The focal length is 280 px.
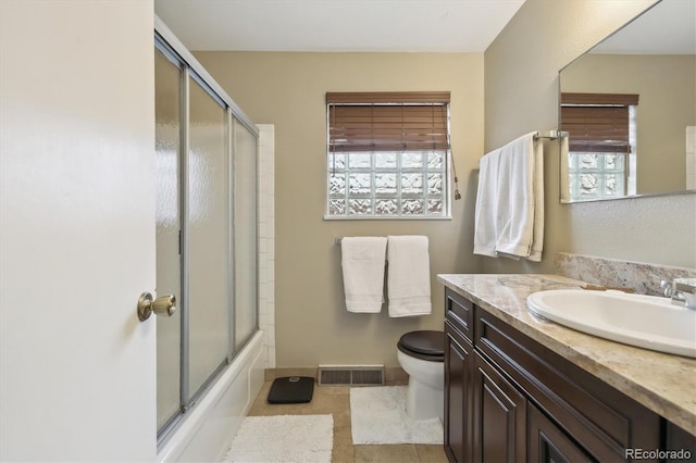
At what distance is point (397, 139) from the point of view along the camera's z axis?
1.98m

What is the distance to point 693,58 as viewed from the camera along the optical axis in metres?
0.81

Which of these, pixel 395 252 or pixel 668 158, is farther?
pixel 395 252

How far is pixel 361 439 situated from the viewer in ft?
4.63

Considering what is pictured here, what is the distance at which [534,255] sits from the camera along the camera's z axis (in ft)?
4.49

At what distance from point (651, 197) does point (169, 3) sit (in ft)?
7.88

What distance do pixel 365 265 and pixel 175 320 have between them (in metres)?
1.12

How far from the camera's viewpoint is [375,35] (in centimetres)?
178

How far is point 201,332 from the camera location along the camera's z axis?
1230mm

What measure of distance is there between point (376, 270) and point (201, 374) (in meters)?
1.11

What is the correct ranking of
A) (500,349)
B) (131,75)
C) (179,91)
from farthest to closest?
(179,91) → (500,349) → (131,75)

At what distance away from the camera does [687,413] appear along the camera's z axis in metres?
0.36

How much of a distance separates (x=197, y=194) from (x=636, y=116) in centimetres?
167

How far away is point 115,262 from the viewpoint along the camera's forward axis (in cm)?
55

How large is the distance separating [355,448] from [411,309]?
2.72 ft

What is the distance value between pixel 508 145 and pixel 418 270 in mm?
904

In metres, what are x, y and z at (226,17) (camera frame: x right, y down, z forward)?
(-0.72, -1.27, 1.66)

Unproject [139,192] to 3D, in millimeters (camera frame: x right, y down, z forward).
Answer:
(-460, -85, 615)

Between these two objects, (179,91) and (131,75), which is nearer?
(131,75)

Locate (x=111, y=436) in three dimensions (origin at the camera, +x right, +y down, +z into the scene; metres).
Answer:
(-0.45, 0.39, 0.53)

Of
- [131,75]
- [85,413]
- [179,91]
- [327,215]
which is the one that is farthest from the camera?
[327,215]

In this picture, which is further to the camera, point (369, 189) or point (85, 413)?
point (369, 189)

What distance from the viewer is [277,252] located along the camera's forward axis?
1.97 metres
